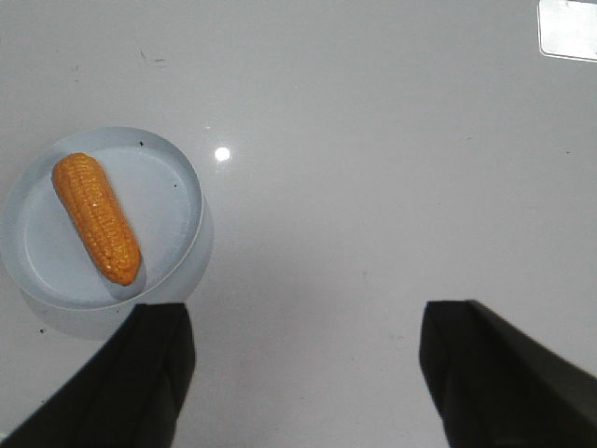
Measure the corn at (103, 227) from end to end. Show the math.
Real span ≈ 13.0 cm
Opposite edges: (67, 156), (131, 283)
Span in the image = √((131 - 67)² + (283 - 156)²) = 142 px
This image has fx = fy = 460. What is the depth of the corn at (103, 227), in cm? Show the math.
Depth = focal length × real span / span in the image = 460 × 13.0 / 142 = 42.1 cm
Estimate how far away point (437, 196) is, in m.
0.45
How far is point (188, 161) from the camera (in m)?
0.44
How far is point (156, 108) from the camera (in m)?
0.49
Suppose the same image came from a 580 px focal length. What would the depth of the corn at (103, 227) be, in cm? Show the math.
Depth = focal length × real span / span in the image = 580 × 13.0 / 142 = 53.1 cm
